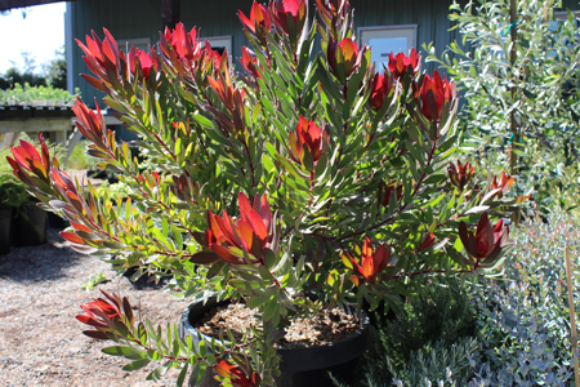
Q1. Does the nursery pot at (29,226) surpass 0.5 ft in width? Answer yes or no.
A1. yes

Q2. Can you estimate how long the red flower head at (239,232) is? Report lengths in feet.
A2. 0.5

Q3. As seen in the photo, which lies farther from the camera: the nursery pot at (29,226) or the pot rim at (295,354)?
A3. nursery pot

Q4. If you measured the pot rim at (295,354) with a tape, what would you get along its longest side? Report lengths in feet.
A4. 1.4

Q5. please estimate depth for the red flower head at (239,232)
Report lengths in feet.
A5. 3.5

